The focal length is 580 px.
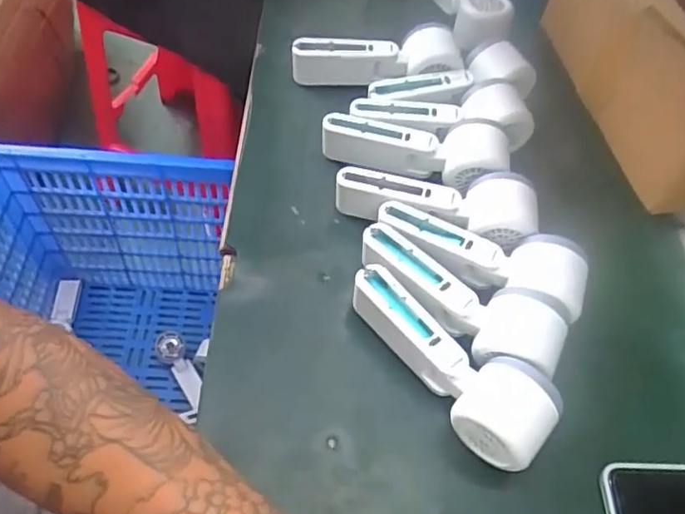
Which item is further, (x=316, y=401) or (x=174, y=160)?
(x=174, y=160)

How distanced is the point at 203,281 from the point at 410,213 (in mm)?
859

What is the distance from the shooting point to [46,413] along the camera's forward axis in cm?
29.9

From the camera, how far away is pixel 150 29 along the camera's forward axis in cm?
93.5

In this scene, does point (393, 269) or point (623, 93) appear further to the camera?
point (623, 93)

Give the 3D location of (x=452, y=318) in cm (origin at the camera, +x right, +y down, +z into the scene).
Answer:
(8.0, 4.5, 42.6)

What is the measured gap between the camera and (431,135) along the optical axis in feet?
1.660

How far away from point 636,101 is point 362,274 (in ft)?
0.960

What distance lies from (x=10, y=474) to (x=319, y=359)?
8.21 inches

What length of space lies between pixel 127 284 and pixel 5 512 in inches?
31.47

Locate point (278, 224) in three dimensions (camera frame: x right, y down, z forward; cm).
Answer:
(-5.7, -2.8, 51.2)

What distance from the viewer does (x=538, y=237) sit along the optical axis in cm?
45.3

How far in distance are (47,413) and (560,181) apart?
506mm

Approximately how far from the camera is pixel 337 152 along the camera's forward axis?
20.38 inches

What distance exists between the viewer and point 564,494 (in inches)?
15.54

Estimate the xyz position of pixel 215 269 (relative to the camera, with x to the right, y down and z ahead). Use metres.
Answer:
(-0.263, 0.027, 1.209)

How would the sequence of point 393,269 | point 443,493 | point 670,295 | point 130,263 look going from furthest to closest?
point 130,263 > point 670,295 > point 393,269 > point 443,493

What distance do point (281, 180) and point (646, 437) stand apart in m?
0.351

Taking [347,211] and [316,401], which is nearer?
[316,401]

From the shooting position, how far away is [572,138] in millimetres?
591

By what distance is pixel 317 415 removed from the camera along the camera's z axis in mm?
416

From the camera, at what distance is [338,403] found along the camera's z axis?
1.373 ft

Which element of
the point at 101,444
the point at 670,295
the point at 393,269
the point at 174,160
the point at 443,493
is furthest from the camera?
the point at 174,160
